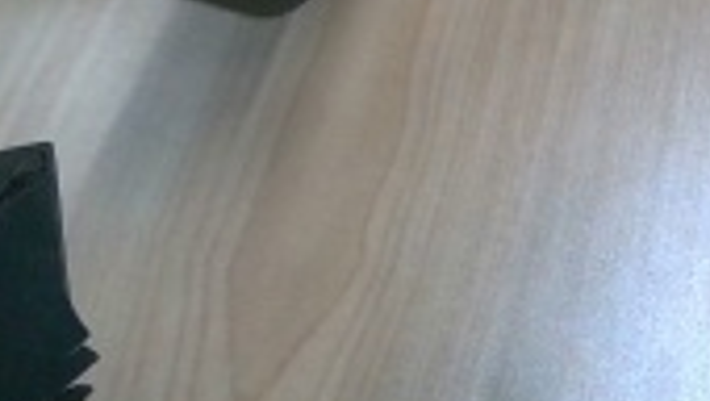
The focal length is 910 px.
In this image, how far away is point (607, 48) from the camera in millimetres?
189

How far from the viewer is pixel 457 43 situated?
188 mm

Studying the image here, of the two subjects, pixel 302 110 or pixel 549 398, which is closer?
pixel 549 398

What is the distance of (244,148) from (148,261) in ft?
0.093

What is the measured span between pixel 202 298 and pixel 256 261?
0.47 inches

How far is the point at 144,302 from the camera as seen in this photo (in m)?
0.164

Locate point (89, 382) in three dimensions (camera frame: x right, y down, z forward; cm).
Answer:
(-4.6, 3.1, 15.9)

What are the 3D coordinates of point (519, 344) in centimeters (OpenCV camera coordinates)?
(3.0, 2.6, 16.3)

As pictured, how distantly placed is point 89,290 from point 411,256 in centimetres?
5.9

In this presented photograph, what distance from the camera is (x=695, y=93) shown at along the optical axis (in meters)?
0.185

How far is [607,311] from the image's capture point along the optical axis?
0.166 meters

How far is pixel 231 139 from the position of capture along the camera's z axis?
178 millimetres

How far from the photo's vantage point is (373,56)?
18.6cm

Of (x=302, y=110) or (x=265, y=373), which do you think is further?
(x=302, y=110)

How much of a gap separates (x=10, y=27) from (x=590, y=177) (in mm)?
122

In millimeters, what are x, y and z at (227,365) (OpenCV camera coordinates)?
(-22, 29, 160)

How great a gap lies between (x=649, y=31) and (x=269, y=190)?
0.288ft

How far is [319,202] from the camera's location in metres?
0.173

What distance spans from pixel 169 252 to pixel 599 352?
8.0 centimetres

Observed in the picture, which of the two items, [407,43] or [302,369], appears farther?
[407,43]

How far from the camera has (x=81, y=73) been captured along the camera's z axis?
0.183m
